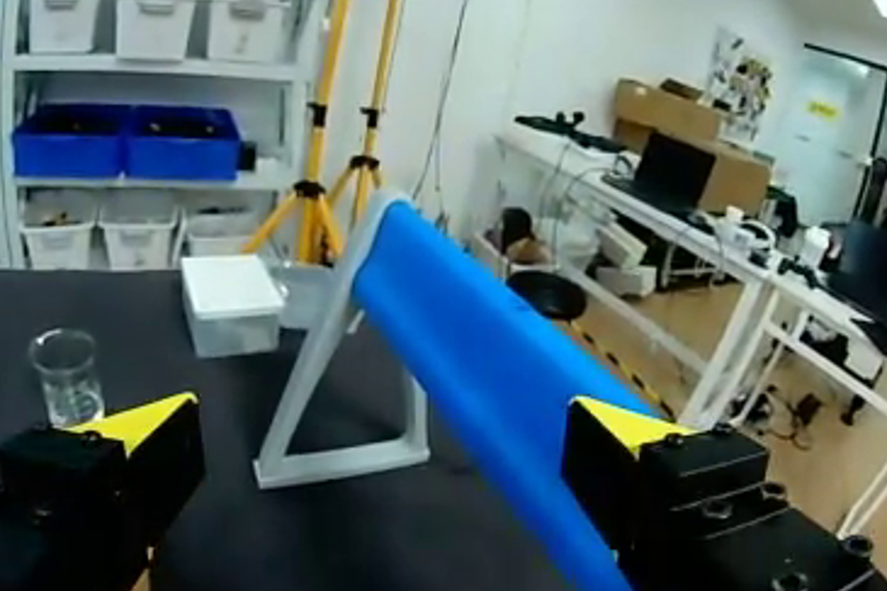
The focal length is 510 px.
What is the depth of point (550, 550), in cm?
16.3
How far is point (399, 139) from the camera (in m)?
2.618
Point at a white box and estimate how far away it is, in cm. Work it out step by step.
Position in the image: (234, 300)
Endpoints: (184, 309), (284, 300)
Apparent span = √((284 − 184)² + (309 − 300)²) = 100 px
Real span ≈ 11.3 cm
Distance = focal length × real span / apparent span = 510 × 11.3 / 100 = 57.6 cm
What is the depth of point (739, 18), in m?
3.378
